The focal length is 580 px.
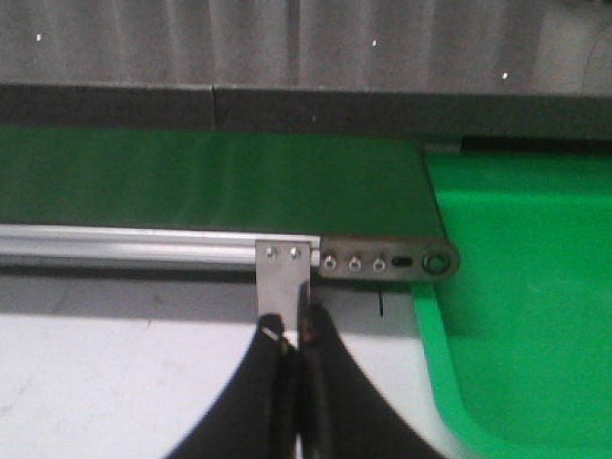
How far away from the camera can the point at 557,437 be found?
31.4cm

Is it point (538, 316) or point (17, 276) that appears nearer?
point (538, 316)

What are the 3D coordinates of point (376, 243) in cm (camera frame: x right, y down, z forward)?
(4.1, 0.8, 34.0)

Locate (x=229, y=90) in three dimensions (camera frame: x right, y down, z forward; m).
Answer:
(-0.068, -0.123, 0.506)

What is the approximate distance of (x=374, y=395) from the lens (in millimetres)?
84

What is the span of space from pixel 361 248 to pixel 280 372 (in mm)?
255

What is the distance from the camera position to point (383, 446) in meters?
0.071

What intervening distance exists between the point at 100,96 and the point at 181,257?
0.235 metres

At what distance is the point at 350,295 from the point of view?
40.6 cm

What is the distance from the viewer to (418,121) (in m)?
0.507

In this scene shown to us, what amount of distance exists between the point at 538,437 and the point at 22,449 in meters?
0.265

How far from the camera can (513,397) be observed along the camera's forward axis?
335mm

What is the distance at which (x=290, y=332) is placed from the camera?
0.103 metres

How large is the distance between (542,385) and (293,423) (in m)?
0.289

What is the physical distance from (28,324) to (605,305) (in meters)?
0.383

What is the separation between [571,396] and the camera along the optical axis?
1.103 ft

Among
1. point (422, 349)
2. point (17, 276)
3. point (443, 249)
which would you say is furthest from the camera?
point (17, 276)

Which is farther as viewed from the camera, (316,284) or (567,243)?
(567,243)

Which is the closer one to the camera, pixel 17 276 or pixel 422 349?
pixel 422 349

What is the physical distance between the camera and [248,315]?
0.389 meters

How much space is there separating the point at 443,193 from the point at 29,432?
0.379 metres

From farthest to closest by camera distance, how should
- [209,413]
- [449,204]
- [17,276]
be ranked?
[449,204] > [17,276] > [209,413]

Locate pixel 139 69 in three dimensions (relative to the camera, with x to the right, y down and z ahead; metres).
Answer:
(-0.161, -0.154, 0.547)
